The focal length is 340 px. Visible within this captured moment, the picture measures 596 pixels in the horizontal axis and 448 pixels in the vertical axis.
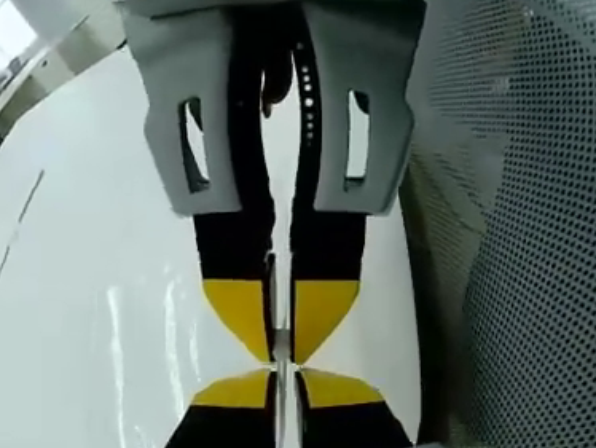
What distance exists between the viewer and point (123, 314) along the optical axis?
0.839 ft

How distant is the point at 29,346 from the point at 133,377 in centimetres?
18.3

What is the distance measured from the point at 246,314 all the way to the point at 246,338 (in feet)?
0.040

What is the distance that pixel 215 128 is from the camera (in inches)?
3.45

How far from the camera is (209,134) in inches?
3.48

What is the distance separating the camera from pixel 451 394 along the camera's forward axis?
0.161 metres

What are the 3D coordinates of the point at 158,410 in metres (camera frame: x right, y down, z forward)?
(-0.098, 0.135, 0.200)

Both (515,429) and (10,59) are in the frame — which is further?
(10,59)

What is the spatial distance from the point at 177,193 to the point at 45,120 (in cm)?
91.4

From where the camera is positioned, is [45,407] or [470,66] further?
[45,407]

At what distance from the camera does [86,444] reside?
0.195 m

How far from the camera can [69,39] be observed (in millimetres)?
2736

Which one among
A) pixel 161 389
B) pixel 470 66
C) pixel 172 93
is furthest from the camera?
pixel 161 389

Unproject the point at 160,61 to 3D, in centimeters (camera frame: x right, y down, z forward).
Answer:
(-3.7, -4.4, 7.8)

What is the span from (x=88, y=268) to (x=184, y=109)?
297mm

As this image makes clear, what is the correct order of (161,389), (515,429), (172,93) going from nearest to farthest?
(172,93) < (515,429) < (161,389)

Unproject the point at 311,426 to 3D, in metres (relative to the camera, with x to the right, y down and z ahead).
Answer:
(0.004, 0.051, 0.075)

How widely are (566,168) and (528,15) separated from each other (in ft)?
0.256

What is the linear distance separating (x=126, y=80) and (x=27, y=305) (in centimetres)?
46.2

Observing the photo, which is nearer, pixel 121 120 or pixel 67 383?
pixel 67 383

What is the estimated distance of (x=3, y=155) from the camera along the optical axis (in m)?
0.734

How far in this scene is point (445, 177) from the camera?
0.205 metres

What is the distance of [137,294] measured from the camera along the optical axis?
26.2 centimetres
